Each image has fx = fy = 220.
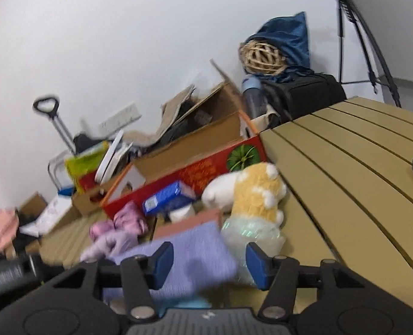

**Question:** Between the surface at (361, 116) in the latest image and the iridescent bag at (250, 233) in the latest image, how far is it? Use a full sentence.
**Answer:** Between the iridescent bag at (250, 233) in the latest image and the surface at (361, 116) in the latest image, the distance is 407 millimeters.

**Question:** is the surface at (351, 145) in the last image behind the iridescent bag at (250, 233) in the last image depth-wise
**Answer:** Yes

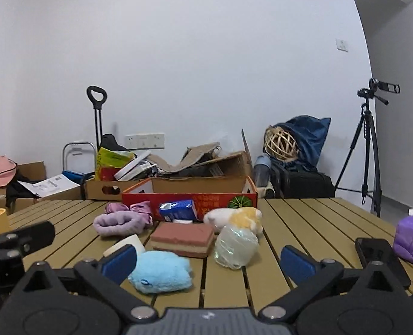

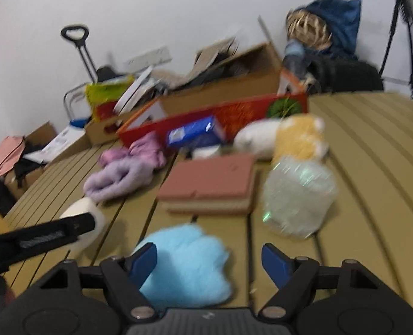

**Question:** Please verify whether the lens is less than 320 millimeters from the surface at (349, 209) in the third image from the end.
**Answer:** Yes

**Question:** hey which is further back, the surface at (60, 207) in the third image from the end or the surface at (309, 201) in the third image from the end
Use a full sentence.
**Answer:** Of the surface at (60, 207) in the third image from the end and the surface at (309, 201) in the third image from the end, the more remote from the camera is the surface at (60, 207) in the third image from the end.

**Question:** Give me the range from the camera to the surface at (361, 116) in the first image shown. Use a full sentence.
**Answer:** The surface at (361, 116) in the first image shown sits 398 millimeters from the camera.

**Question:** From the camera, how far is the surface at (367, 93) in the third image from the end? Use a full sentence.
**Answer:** The picture puts the surface at (367, 93) in the third image from the end at a depth of 1034 millimeters.

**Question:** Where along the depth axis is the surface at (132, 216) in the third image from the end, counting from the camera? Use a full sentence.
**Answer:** Measured from the camera, the surface at (132, 216) in the third image from the end is 364 millimeters away.

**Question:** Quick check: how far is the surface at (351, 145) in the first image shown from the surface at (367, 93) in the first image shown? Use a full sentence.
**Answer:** A string stretched from the surface at (351, 145) in the first image shown to the surface at (367, 93) in the first image shown would measure 1085 millimeters.

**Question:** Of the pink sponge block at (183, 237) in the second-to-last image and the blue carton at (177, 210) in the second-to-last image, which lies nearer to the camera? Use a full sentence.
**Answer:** Of the pink sponge block at (183, 237) in the second-to-last image and the blue carton at (177, 210) in the second-to-last image, the shallower in depth is the pink sponge block.

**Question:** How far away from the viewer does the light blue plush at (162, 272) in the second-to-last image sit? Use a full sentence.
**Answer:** Looking through the camera, the light blue plush at (162, 272) in the second-to-last image is about 248 millimeters away.

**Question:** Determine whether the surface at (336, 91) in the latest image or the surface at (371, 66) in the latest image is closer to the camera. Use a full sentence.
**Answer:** In the comparison between the surface at (336, 91) in the latest image and the surface at (371, 66) in the latest image, the closer to the camera is the surface at (336, 91) in the latest image.

